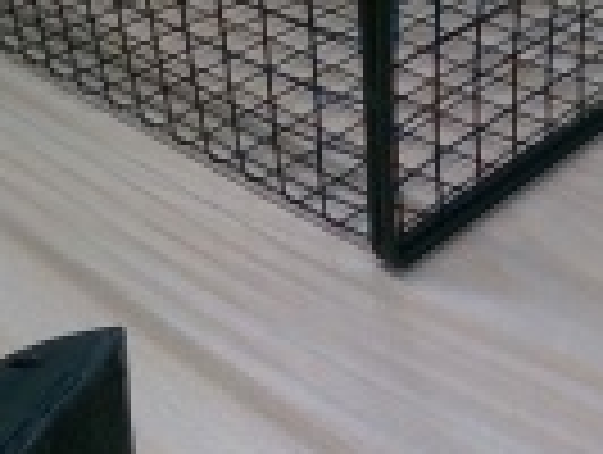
### Depth comparison between point <111, 301> and point <550, 124>: which is farther? Reply in plain English.
Point <550, 124> sits farther back.

### Seen from the camera, which is farther off, point <197, 65> or point <587, 274>? Reply in plain English.
Point <197, 65> is deeper.

### Depth check: which is nearer the camera, point <233, 15> or point <228, 301>? Reply in plain English.
It's point <228, 301>.

### Give me the depth of point <138, 279>. Reply in plain English.
I'd estimate 21.3 cm.

### What's the spatial distance between point <228, 301> and point <587, 274>? Reply in plain English.
Just about 7.5 cm.

### Measure how far point <111, 301> and point <233, 15> are from each other. Reply in plain English.
It's about 13.7 cm.

